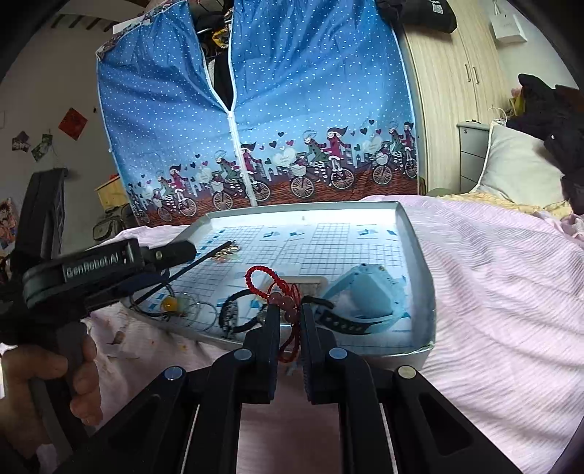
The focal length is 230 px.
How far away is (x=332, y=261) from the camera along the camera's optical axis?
0.26 meters

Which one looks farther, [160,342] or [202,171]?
[202,171]

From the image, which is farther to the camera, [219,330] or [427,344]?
[219,330]

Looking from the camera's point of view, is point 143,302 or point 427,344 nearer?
point 427,344

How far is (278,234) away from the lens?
34.9cm

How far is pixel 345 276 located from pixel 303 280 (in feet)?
0.14

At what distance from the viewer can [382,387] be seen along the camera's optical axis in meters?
0.06

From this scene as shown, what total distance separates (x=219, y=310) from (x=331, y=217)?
0.716 feet

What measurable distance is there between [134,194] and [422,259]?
132.7 cm

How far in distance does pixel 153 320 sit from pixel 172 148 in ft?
3.10

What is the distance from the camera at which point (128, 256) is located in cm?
10.1

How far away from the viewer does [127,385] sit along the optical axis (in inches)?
6.05

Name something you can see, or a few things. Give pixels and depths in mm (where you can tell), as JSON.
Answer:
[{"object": "grey tray", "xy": [418, 252], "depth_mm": 200}, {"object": "light blue watch", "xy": [369, 295], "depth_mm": 159}, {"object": "red beaded bracelet", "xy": [265, 279]}, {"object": "pink bedspread", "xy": [493, 292]}]

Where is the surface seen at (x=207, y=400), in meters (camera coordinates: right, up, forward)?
(-0.024, -0.043, 0.053)

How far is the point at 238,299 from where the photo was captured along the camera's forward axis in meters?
0.24

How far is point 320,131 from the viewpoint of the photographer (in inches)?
30.58

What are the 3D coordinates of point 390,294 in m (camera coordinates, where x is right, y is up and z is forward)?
(0.076, -0.030, 0.153)

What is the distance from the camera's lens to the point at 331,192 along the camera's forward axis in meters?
0.92
